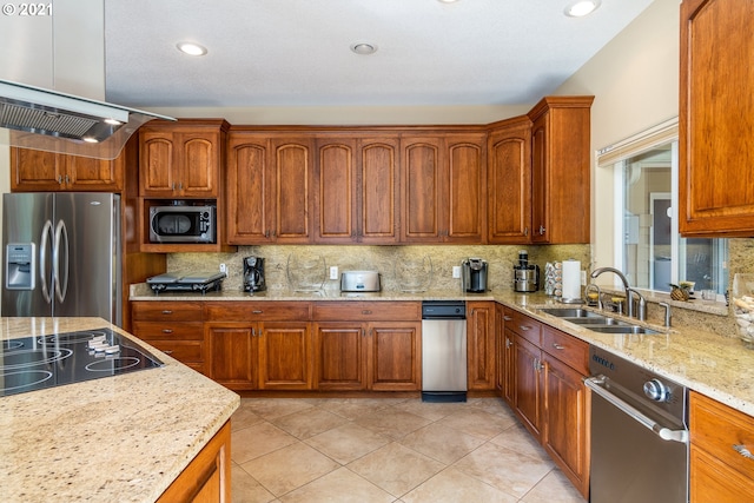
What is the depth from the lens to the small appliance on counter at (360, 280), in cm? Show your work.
Edges: (339, 281), (380, 281)
Actual size across the line of sight ≈ 39.1 cm
Apparent size = 380 - 339 = 41 px
Focal length ≈ 390 px
Depth = focal length × actual size / apparent size = 390 × 39.1 / 41 = 371.9 cm
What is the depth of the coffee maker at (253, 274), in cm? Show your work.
Edges: (254, 256), (254, 292)
Actual size across the line of sight ≈ 34.6 cm
Apparent size = 292 - 256 = 36 px
Depth = focal length × actual size / apparent size = 390 × 34.6 / 36 = 374.8 cm
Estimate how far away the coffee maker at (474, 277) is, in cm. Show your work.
Edges: (474, 257), (474, 293)
Actual size across the line of sight ≈ 32.6 cm
Apparent size = 293 - 257 = 36 px
Depth = focal length × actual size / apparent size = 390 × 32.6 / 36 = 353.2 cm
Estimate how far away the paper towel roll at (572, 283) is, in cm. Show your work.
Edges: (571, 259), (571, 302)
Actual size across the line of sight ≈ 30.9 cm
Apparent size = 302 - 259 = 43 px
Depth = focal length × actual size / apparent size = 390 × 30.9 / 43 = 280.3 cm
